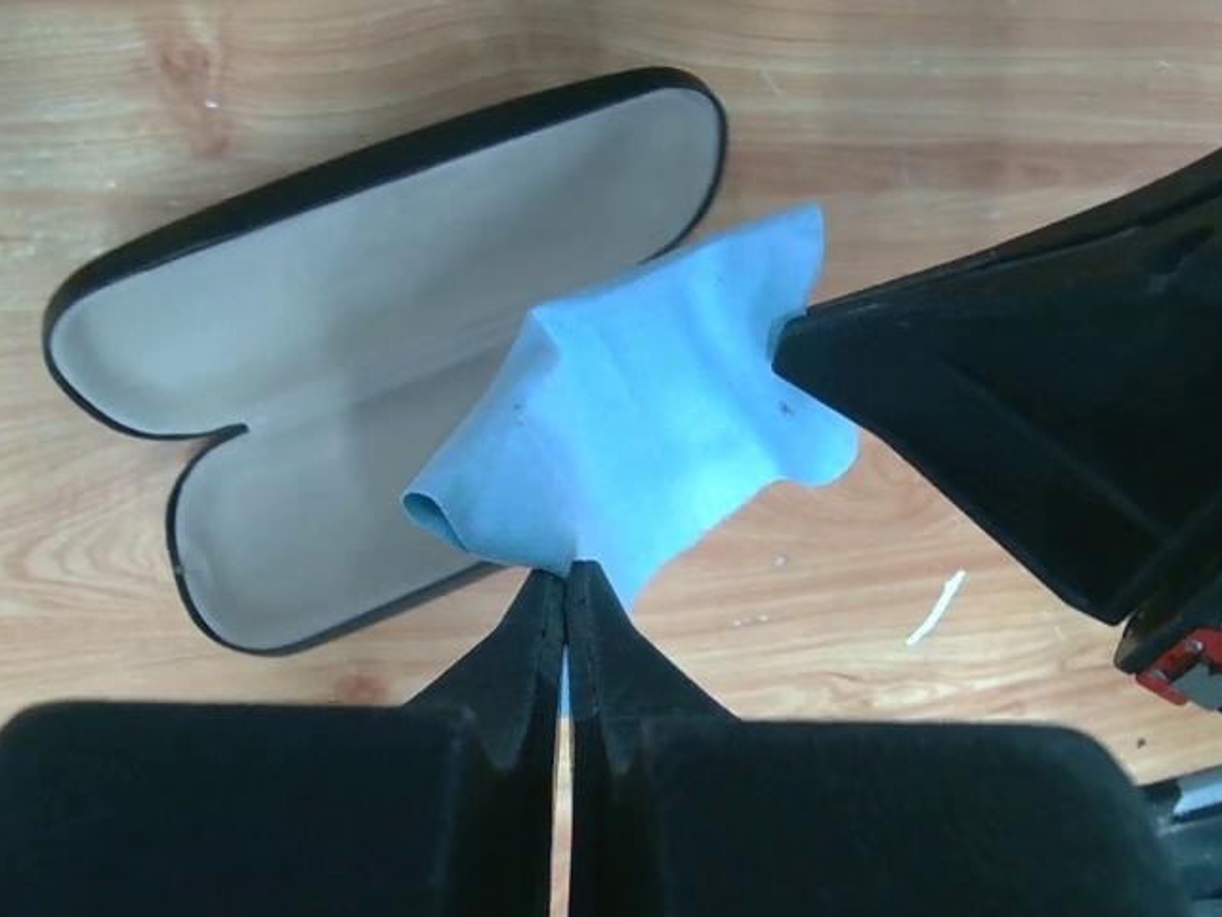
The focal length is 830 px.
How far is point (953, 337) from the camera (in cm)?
14.2
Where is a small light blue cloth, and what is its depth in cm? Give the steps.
Location: (646, 421)
Edges: (572, 297), (716, 524)
Size in pixels = √((716 − 572)² + (524 − 297)²) = 269 px
True size ≈ 5.5 cm
Depth = focal length × true size ÷ size in pixels = 830 × 5.5 ÷ 269 = 17.0 cm
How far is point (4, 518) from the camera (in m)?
0.210
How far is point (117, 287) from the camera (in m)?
0.164
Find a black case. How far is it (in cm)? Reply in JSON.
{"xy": [321, 363], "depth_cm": 21.9}
